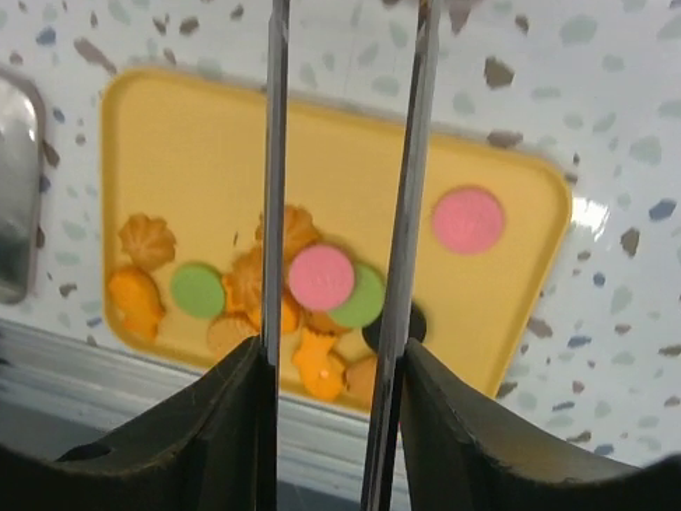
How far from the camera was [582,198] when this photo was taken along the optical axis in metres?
0.34

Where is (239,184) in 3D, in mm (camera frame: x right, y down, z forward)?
(-68, -48, 376)

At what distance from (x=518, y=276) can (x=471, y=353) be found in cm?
6.8

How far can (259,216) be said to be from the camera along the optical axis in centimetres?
38.3

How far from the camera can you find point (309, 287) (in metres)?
0.37

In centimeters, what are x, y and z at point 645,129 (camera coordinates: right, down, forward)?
(17.7, -7.3, 32.3)

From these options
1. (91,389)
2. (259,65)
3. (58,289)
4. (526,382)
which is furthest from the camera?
(91,389)

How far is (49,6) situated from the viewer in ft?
1.15

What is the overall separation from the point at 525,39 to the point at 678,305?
0.20m

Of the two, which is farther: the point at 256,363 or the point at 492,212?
the point at 492,212

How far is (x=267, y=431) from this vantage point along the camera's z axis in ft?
0.43

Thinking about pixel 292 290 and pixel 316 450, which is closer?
pixel 292 290

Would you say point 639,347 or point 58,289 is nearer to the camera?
point 639,347

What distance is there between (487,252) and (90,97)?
28.4 cm

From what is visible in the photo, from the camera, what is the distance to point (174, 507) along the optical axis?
2.39 inches

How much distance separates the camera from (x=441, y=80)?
330 mm

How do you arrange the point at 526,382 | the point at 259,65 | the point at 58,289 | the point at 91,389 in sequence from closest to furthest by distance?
1. the point at 259,65
2. the point at 526,382
3. the point at 58,289
4. the point at 91,389

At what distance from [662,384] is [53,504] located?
1.428ft

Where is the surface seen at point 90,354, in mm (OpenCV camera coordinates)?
(-214, 85, 463)

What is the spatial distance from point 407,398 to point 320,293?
0.25 metres

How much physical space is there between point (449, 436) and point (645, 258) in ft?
1.07

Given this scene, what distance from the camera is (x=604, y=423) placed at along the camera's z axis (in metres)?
0.41

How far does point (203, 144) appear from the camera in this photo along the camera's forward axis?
1.210 ft
